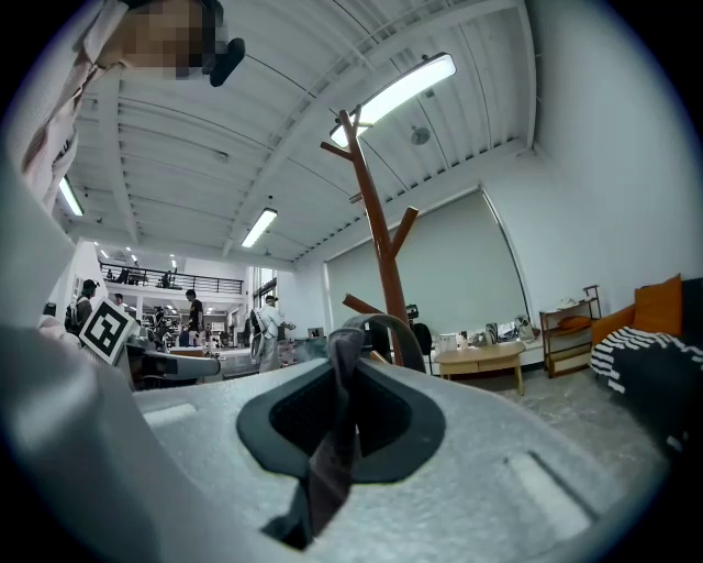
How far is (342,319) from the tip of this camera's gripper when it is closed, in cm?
357.0

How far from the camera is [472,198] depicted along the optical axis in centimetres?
205.4

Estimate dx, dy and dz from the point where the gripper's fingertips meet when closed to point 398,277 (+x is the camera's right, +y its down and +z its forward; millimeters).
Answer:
(91, -55, 171)

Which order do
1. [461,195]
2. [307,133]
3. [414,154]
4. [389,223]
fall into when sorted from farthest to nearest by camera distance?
[389,223], [461,195], [414,154], [307,133]

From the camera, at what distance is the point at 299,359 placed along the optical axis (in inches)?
124.03

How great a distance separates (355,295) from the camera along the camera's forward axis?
3427mm

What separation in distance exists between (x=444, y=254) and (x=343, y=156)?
245.2 cm

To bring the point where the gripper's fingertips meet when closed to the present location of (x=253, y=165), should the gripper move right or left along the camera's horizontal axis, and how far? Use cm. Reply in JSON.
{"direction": "left", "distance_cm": 114.9}

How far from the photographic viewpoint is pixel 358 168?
0.350 meters

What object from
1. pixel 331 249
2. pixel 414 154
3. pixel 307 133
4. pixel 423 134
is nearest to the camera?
pixel 423 134

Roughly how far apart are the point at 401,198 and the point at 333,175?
124.1 cm

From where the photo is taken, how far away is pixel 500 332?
1660 millimetres

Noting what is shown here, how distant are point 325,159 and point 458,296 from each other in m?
2.560

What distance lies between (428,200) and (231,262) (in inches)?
166.23

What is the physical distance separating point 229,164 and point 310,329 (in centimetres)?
348.1

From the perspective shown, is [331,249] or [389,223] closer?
[389,223]

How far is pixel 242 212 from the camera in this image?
2.207m

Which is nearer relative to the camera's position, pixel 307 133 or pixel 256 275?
pixel 307 133

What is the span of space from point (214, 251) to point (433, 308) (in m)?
4.533

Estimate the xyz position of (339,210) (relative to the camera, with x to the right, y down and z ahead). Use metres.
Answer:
(-0.160, -1.200, 2.803)

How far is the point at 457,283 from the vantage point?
7.116ft

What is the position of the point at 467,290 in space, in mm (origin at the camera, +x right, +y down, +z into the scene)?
(1684, 175, 2067)

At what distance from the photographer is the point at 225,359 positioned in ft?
12.008

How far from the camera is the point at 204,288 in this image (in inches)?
175.51

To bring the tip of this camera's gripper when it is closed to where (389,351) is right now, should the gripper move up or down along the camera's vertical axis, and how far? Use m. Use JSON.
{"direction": "down", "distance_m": 1.027}

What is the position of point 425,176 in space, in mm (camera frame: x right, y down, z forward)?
(1186, -1580, 2201)

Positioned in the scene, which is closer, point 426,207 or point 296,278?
point 426,207
